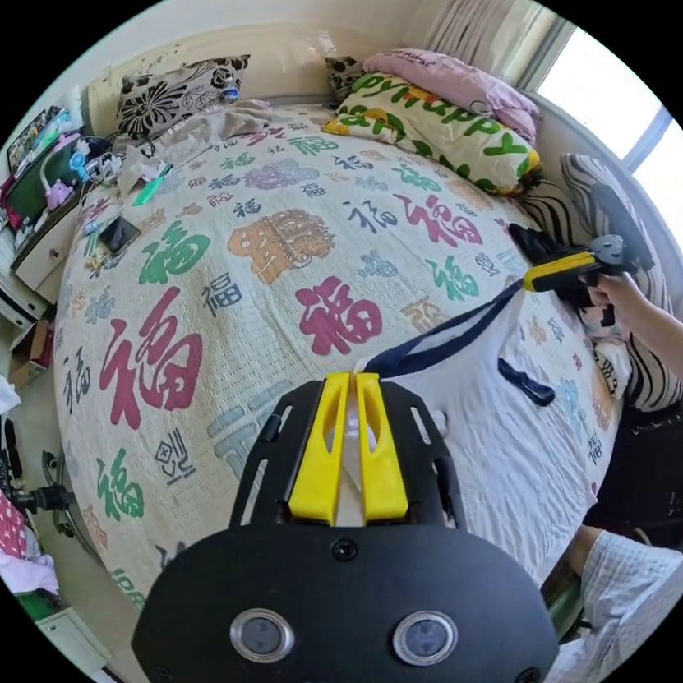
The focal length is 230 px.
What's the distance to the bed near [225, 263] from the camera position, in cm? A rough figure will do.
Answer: Roughly 33 cm from the viewpoint.
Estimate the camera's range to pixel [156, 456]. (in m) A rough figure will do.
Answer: About 0.21 m from the camera.
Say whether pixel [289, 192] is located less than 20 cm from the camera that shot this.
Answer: no
